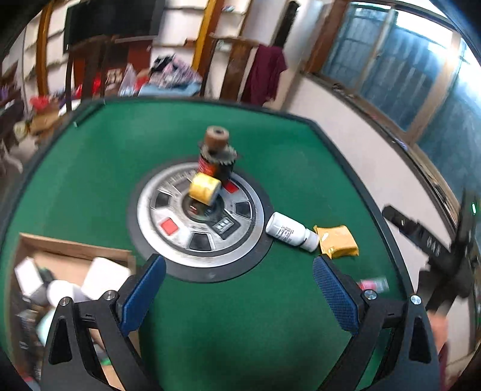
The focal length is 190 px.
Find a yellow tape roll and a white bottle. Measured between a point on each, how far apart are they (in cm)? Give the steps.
Yellow tape roll: pixel (204, 189), depth ≈ 25.2 cm
White bottle: pixel (281, 227), depth ≈ 24.9 cm
Offset in the image plane ≈ 11.9 cm
Depth offset = 25.2 - 24.9 = 0.3 cm
Distance = sqrt(offset in the image plane^2 + depth offset^2) = sqrt(11.9^2 + 0.3^2) = 11.9 cm
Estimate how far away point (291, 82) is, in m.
1.65
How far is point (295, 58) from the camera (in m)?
1.36
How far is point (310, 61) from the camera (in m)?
1.42
